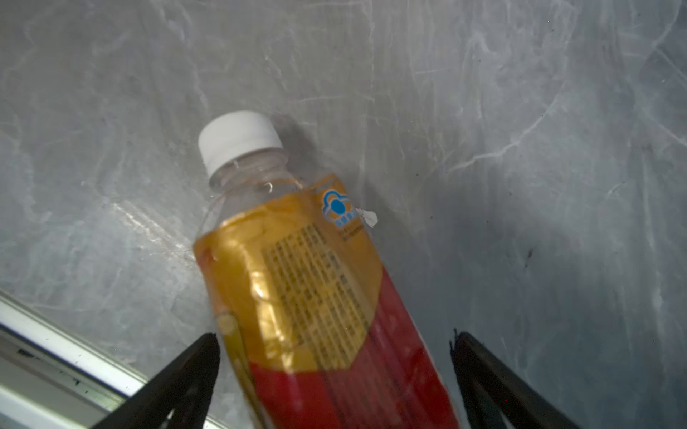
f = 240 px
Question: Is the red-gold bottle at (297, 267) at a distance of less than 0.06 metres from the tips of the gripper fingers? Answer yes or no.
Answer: Yes.

